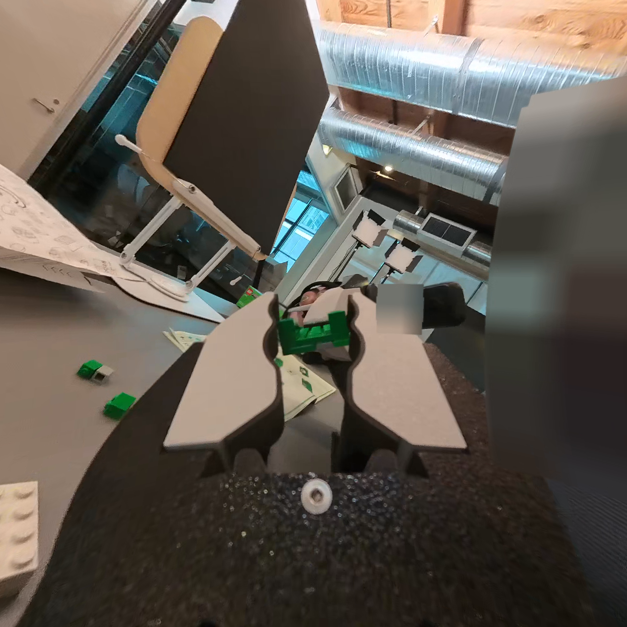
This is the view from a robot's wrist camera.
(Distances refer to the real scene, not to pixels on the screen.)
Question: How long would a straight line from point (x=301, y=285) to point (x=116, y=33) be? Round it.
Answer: 3.7 m or so.

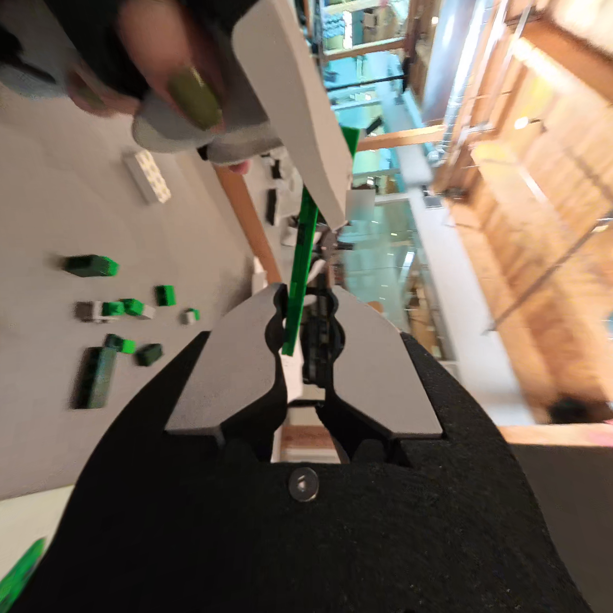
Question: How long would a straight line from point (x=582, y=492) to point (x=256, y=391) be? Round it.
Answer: 0.6 m or so.

